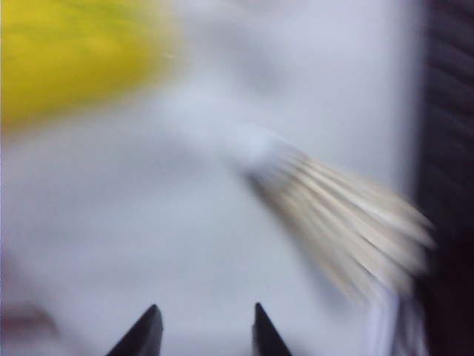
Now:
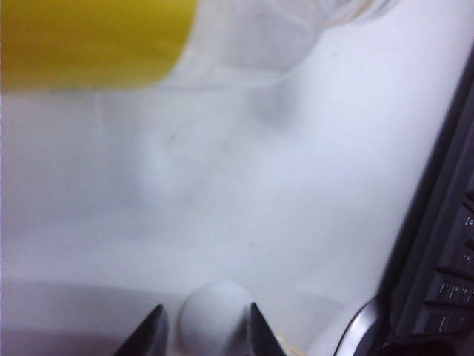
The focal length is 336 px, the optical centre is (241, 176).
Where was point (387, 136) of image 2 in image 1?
[346, 74]
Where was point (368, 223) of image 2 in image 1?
[356, 144]
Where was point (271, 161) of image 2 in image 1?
[253, 115]
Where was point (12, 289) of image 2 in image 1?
[122, 216]
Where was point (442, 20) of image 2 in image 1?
out of view
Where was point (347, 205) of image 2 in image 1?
[329, 133]
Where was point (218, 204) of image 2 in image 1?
[225, 150]
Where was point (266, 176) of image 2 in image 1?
[254, 125]
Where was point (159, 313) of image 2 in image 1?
on the gripper
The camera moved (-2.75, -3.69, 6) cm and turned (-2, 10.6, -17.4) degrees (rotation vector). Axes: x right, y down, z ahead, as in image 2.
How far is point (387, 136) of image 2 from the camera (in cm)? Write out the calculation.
In image 1: (346, 74)
Lens distortion: small
Without the rotation = (346, 74) rotated by (2, -10.6, 17.4) degrees = (308, 92)
Shift in x = 308 - 387 = -79 px
Pixels from centre = 308 - 241 = 67 px
Depth = (focal length * move right - pixels from centre * move ahead) / shift = (336 * (-2.75) - 67 * 6) / (-79) = (-924 - 402) / (-79) = -1326 / (-79) = 16.8 cm
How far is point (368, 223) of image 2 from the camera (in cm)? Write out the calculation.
In image 1: (356, 144)
Lens distortion: small
Without the rotation = (356, 144) rotated by (2, -10.6, 17.4) degrees = (297, 159)
Shift in x = 297 - 368 = -71 px
Pixels from centre = 297 - 241 = 56 px
Depth = (focal length * move right - pixels from centre * move ahead) / shift = (336 * (-2.75) - 56 * 6) / (-71) = (-924 - 336) / (-71) = -1260 / (-71) = 17.7 cm
